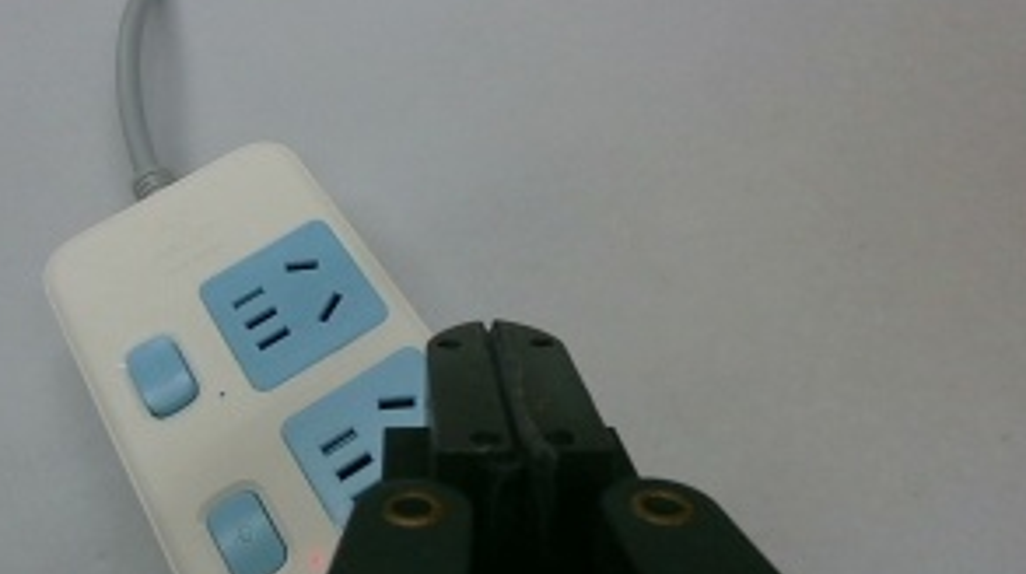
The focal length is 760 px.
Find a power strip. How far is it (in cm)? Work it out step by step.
Position in the image: (243, 327)
Edges: (119, 456), (406, 302)
Size in the image = √((406 − 119)² + (456 − 302)²) = 326 px
True size ≈ 7.0 cm
Depth = focal length × true size ÷ size in the image = 760 × 7.0 ÷ 326 = 16.3 cm
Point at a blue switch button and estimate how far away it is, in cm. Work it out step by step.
Position in the image: (243, 533)
Edges: (220, 551), (270, 526)
Size in the image = √((270 − 220)² + (551 − 526)²) = 56 px
True size ≈ 1.1 cm
Depth = focal length × true size ÷ size in the image = 760 × 1.1 ÷ 56 = 14.9 cm
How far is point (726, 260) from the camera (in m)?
0.205
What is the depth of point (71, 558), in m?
0.181
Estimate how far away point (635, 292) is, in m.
0.203
